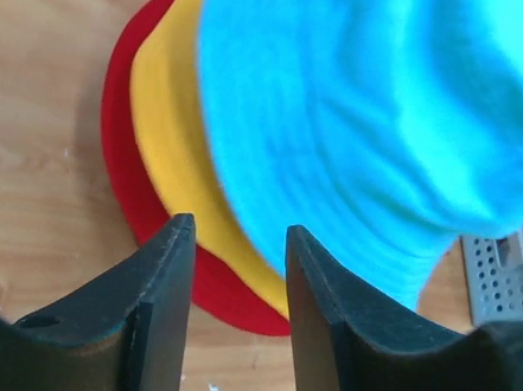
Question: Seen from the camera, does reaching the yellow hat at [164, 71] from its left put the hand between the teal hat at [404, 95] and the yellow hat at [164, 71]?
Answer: No.

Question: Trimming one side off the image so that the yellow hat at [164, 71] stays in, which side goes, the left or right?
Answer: Right.

